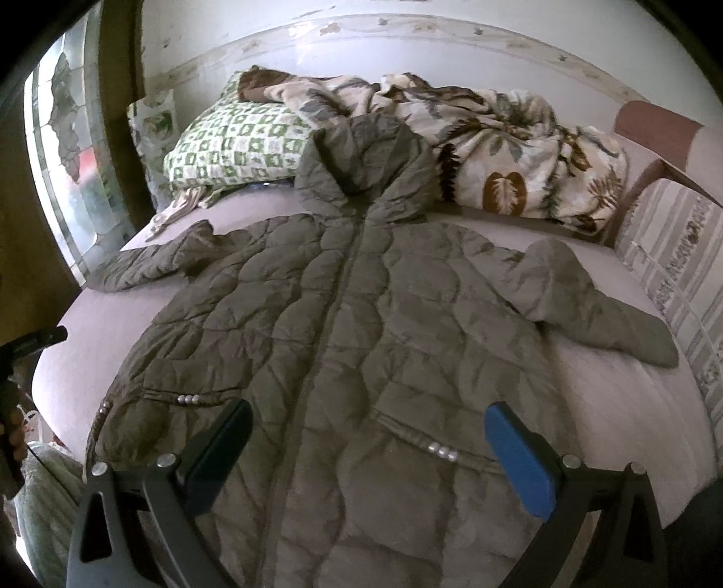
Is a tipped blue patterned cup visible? No
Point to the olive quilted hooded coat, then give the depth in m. 361,343, 0.295 m
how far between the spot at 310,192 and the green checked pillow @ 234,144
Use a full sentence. The distance of the spot at 310,192 from the green checked pillow @ 234,144 is about 0.279 m.
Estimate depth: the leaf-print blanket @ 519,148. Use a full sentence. The distance from the camera to the leaf-print blanket @ 519,148 is 0.517 m.
